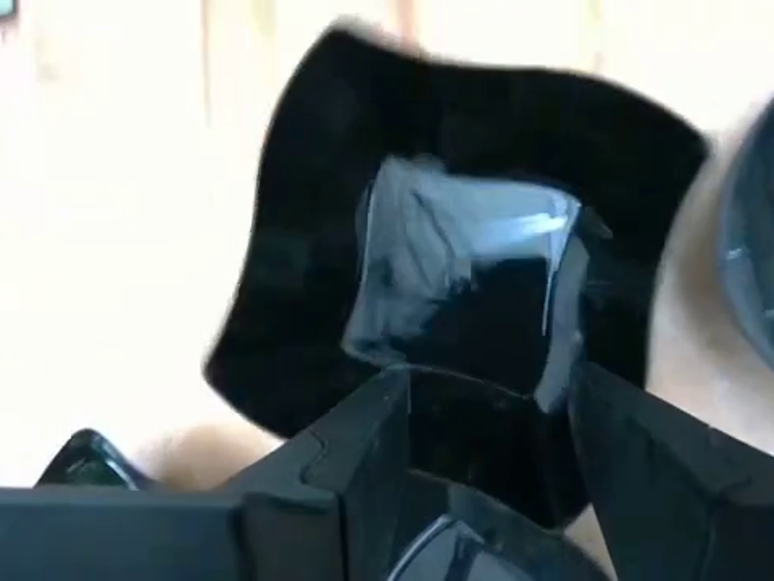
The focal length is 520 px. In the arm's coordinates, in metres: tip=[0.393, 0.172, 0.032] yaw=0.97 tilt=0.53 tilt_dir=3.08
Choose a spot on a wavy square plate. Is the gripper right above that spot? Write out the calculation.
Wavy square plate: at (457, 276)
Going straight down, the gripper lands at: (505, 373)
Offset right in the picture ≈ -0.013 m
Offset up in the picture ≈ 0.025 m
Picture right, in the arm's axes = (cos(yaw), sin(yaw)) = (cos(0.97), sin(0.97)) = (0.565, 0.825)
Picture up, in the arm's axes = (-sin(yaw), cos(yaw)) = (-0.825, 0.565)
Move = offset right × picture right + offset up × picture up = -0.013 × (0.565, 0.825) + 0.025 × (-0.825, 0.565) = (-0.028, 0.003) m
Goal = tip + move = (0.393, 0.172) + (-0.028, 0.003) = (0.365, 0.175) m
Distance to move = √((-0.028)² + 0.003²) = 0.028 m
Lined up (within 0.02 m)? 0.028 ≥ 0.02, so no
